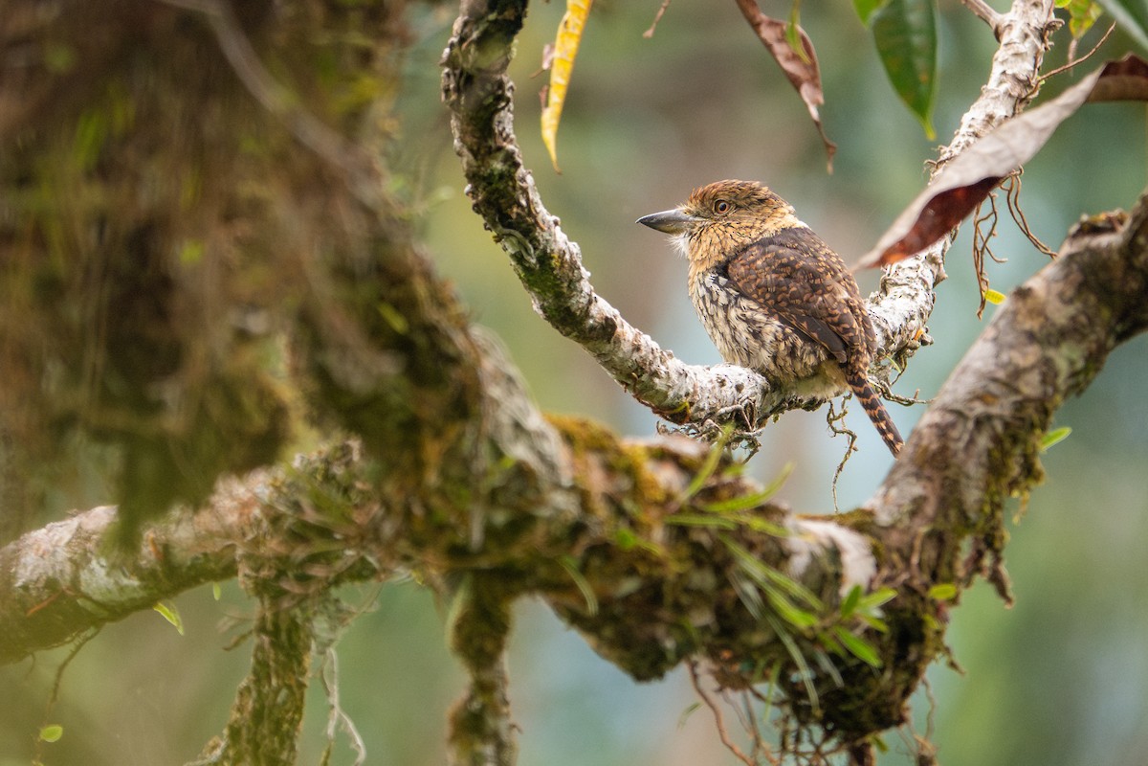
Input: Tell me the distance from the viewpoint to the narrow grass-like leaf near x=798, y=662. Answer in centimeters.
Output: Approx. 79.6 centimeters.
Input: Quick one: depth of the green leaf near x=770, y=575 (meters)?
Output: Approx. 0.790 meters.
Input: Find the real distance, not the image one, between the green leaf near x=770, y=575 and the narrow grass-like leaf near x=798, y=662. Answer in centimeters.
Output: Approx. 4.6 centimeters.
